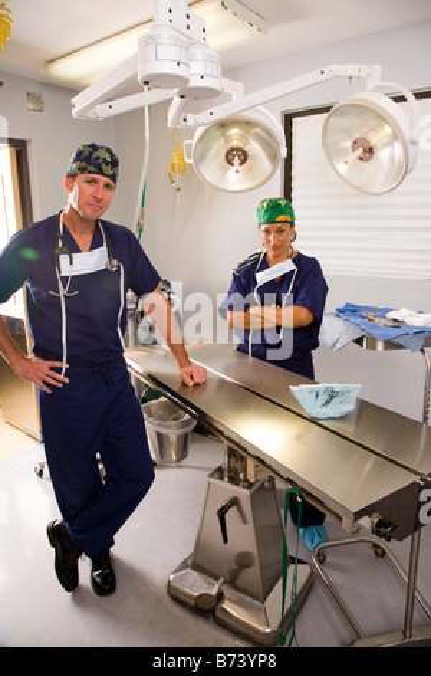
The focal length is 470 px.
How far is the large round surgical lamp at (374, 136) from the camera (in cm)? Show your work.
Opposite edges: (371, 90), (370, 195)
True size ≈ 32.0 cm
Size in pixels = sqrt((371 - 370)^2 + (195 - 90)^2) = 105 px
Depth = focal length * true size / size in pixels = 470 * 32.0 / 105 = 143.2 cm
